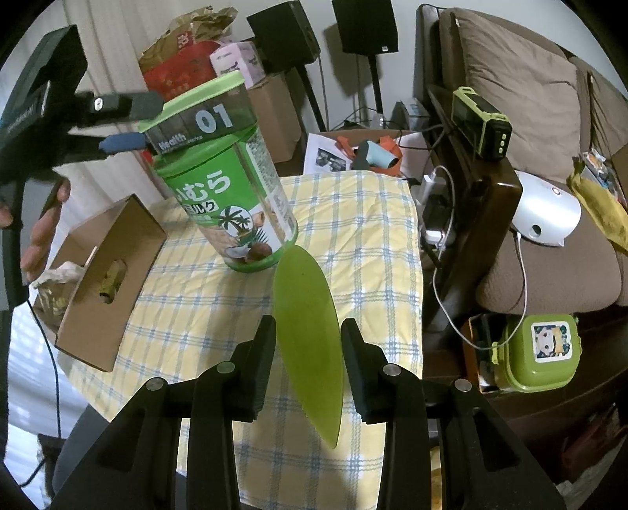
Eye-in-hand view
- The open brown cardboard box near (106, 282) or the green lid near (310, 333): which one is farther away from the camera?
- The open brown cardboard box.
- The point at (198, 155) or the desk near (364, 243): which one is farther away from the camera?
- The desk near (364, 243).
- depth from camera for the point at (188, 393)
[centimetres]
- Approx. 6.4 centimetres.
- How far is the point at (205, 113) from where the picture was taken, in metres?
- Approx. 0.131 metres.
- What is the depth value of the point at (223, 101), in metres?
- Approx. 0.129 metres.
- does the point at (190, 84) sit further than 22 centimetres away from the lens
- Yep.
